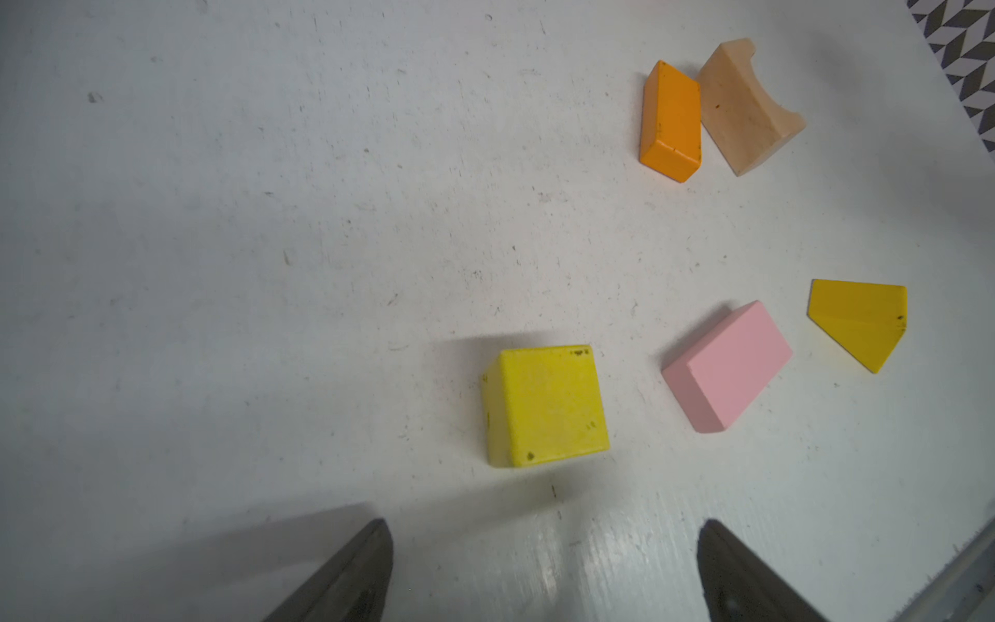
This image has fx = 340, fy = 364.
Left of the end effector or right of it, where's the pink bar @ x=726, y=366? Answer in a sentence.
To bring the tool in line with the pink bar @ x=726, y=366, nudge it right.

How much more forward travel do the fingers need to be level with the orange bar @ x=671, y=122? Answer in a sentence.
In the pointing direction, the distance still to close between the jaws and the orange bar @ x=671, y=122 is 5.5 in.

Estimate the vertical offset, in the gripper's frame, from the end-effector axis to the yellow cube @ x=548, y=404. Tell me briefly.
Shift 1.2 in up.

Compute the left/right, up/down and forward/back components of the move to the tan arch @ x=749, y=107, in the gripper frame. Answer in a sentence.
Shift 4.7 in to the right, 4.3 in up and 6.3 in forward.

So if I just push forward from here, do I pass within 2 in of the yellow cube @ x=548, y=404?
yes

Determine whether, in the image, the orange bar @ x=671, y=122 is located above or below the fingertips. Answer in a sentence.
In the image, the orange bar @ x=671, y=122 is above the fingertips.

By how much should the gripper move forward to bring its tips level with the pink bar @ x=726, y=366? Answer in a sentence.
Along where the gripper points, the separation between its tips and the pink bar @ x=726, y=366 is 2.4 in.

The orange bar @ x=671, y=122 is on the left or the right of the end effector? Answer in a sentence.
From the hand's current position, the orange bar @ x=671, y=122 is to the right.

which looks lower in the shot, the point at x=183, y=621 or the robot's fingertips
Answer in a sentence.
The point at x=183, y=621 is lower in the shot.

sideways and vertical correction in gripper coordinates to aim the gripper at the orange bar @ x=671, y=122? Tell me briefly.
You'd move 2.8 in to the right and 4.0 in up.

